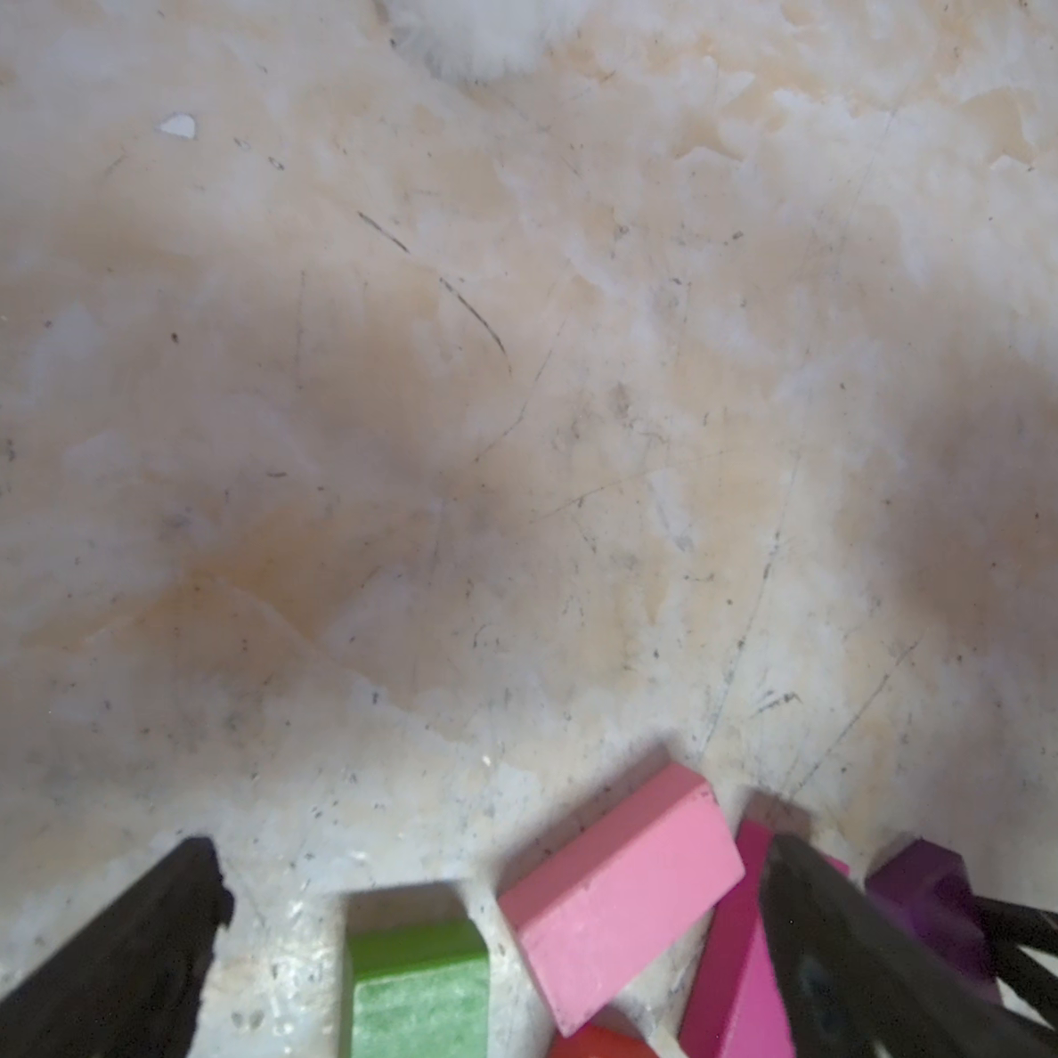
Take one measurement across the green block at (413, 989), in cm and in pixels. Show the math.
Real size ≈ 3.1 cm
Opposite edges: (348, 989), (490, 989)
Apparent size = 490 − 348 = 142 px
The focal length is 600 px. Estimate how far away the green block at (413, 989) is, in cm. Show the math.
Depth = focal length × real size / apparent size = 600 × 3.1 / 142 = 13.1 cm
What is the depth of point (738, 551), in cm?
18.0
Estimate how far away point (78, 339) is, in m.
0.12
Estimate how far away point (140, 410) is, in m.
0.13
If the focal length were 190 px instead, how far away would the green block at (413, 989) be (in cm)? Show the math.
Depth = focal length × real size / apparent size = 190 × 3.1 / 142 = 4.1 cm
